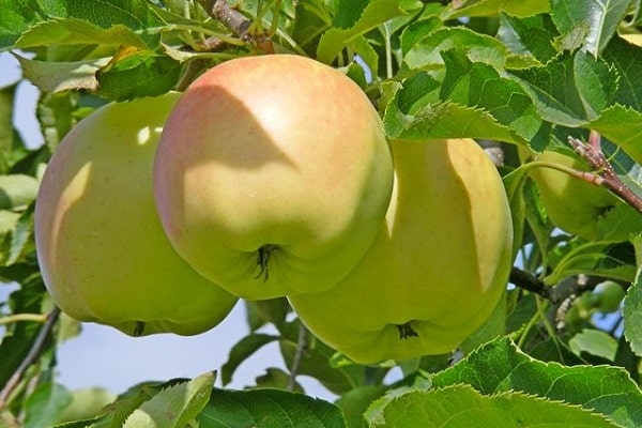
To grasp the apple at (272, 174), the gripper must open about eight centimetres.
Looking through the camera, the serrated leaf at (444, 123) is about fifty-eight centimetres away.
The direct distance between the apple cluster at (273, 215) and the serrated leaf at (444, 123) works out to six centimetres.
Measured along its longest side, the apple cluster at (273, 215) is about sixteen centimetres.
